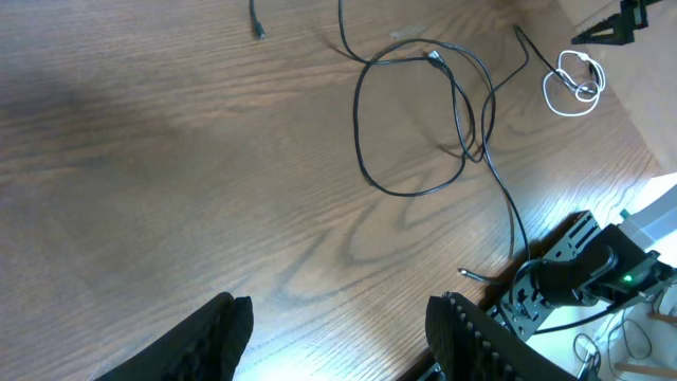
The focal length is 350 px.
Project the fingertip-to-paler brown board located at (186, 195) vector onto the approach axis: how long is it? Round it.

0.27 meters

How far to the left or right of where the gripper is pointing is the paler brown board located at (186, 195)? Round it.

Left 0.17 meters

